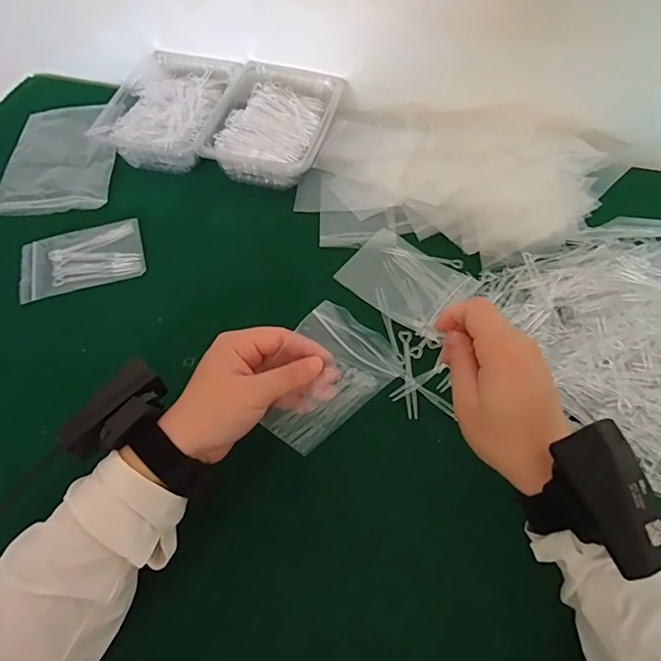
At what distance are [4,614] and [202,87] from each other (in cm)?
55.1

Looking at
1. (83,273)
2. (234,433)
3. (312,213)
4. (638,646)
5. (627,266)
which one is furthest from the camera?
(312,213)

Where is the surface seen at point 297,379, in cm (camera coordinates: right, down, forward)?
(-2.3, 3.4, 33.8)

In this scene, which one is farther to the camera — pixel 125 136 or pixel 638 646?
pixel 125 136

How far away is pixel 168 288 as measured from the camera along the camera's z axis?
1.573ft

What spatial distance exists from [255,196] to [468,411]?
36.3cm

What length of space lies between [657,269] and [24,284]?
1.962ft

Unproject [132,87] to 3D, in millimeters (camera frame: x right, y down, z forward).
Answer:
(-234, -288, 569)

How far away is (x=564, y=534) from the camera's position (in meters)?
0.266

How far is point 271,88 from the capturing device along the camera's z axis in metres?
0.580

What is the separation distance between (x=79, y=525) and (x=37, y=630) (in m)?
0.057

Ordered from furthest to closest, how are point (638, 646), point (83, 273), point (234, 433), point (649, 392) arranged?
point (83, 273) > point (649, 392) > point (234, 433) > point (638, 646)

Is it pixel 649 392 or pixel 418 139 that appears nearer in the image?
pixel 649 392

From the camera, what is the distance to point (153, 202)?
21.35 inches

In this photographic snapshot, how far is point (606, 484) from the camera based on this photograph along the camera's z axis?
0.774 ft

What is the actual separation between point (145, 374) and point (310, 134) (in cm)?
35.0

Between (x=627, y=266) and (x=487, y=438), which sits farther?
(x=627, y=266)

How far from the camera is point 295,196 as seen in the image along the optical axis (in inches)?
21.58

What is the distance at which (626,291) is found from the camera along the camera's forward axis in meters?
0.428

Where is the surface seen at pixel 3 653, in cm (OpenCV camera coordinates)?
(-17.9, 17.7, 26.3)

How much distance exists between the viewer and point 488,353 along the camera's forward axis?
0.973 feet

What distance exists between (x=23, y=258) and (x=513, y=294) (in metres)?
0.491

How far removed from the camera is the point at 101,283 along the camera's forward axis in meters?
0.478
